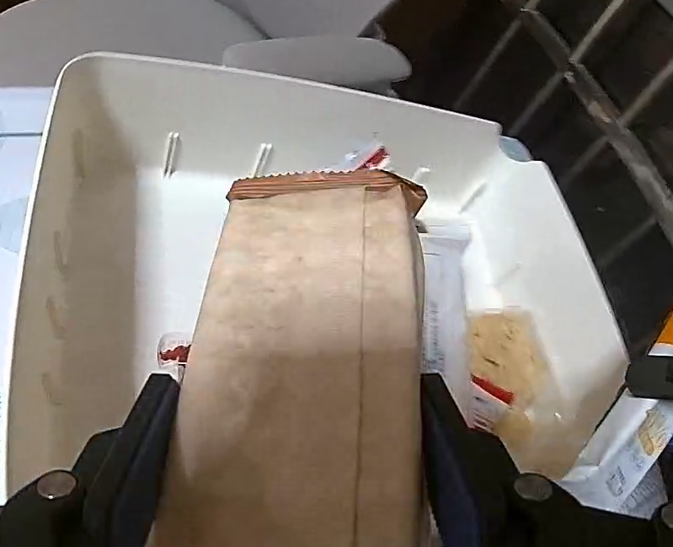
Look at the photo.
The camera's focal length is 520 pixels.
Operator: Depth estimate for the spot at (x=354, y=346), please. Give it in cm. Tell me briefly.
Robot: Around 11.3 cm.
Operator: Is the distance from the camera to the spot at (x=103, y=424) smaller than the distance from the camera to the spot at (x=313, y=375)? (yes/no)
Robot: no
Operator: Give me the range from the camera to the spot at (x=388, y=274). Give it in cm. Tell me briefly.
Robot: It's about 12.7 cm away.
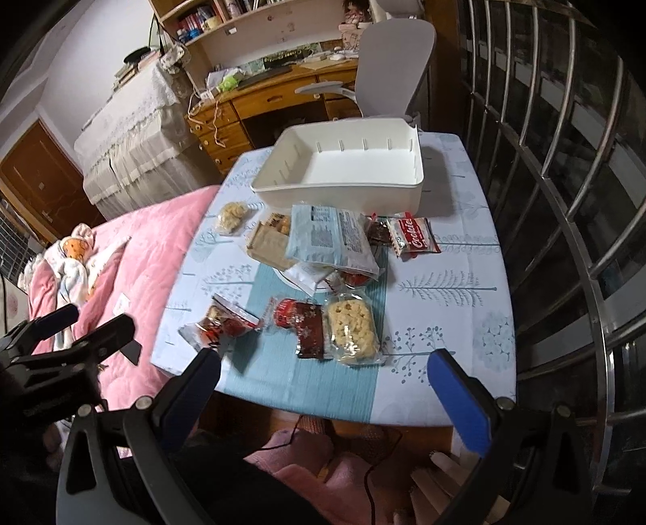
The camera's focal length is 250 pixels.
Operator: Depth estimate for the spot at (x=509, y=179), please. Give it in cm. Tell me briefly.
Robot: Around 48.5 cm.
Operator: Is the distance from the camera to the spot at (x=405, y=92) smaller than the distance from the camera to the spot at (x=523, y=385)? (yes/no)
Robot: no
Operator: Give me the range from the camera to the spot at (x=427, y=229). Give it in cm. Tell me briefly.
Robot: It's about 39.2 cm away.
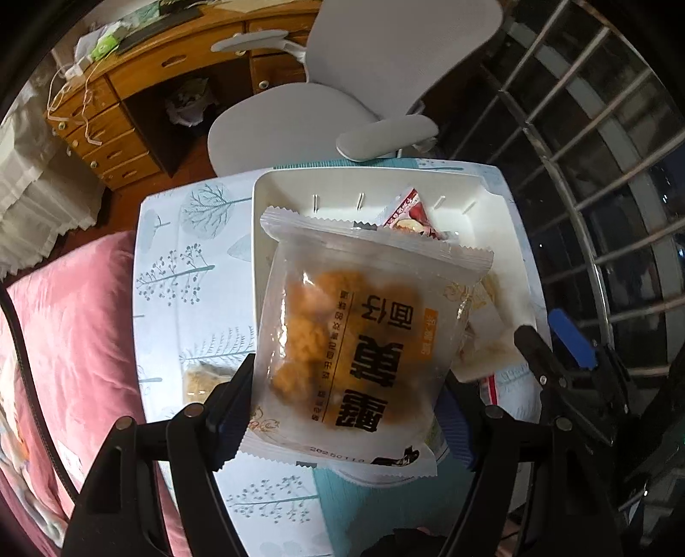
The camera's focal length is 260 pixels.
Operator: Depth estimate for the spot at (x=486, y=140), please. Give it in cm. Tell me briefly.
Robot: Around 56.1 cm.
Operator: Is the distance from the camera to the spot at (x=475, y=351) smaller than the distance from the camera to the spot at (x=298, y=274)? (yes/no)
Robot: no
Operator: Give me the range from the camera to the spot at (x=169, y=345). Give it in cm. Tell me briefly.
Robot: It's about 29.1 cm away.
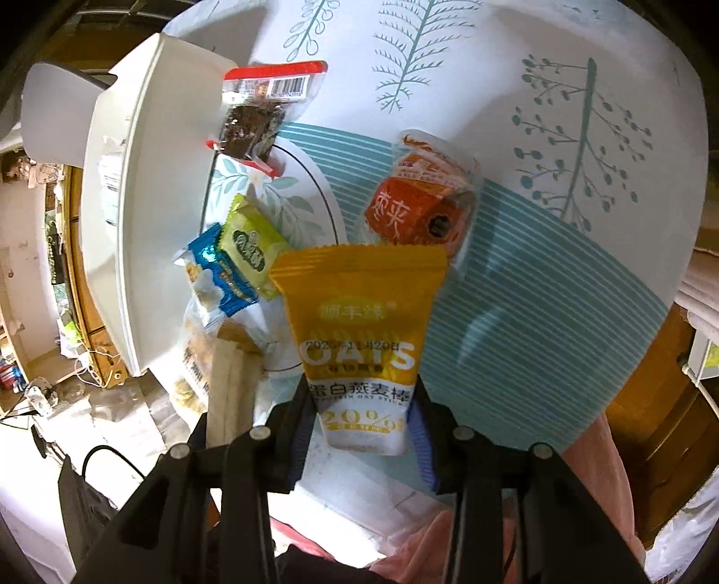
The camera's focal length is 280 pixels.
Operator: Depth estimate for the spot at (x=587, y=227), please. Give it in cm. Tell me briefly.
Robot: Around 9.5 cm.
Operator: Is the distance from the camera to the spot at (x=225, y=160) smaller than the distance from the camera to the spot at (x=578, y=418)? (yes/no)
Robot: no
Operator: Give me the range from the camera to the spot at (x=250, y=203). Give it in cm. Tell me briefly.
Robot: It's about 16.9 cm away.
